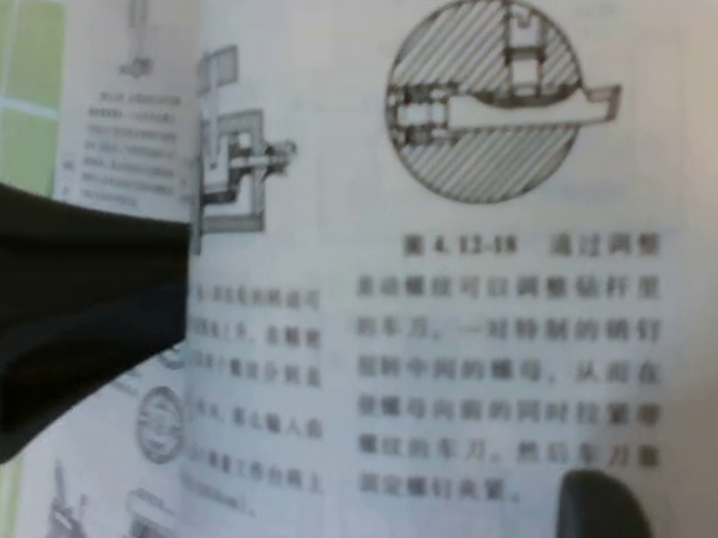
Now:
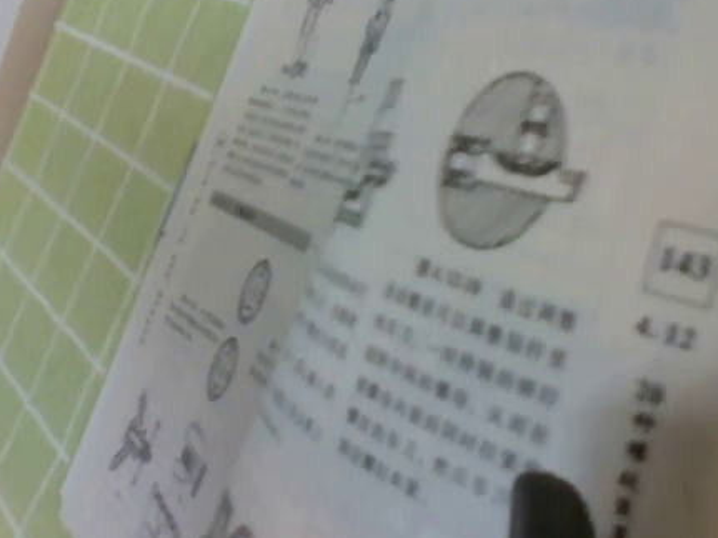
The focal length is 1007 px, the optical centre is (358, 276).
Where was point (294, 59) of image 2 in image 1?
[131, 56]
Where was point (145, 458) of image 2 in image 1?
out of view
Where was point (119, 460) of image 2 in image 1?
out of view
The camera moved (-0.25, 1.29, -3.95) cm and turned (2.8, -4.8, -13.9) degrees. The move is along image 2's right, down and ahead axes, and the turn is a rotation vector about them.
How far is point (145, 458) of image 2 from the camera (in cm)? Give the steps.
Match in image 1: out of view, so can't triangulate
Depth ~ 34.5 cm
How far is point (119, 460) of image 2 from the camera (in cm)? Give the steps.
Match in image 1: out of view, so can't triangulate
Depth ~ 36.1 cm
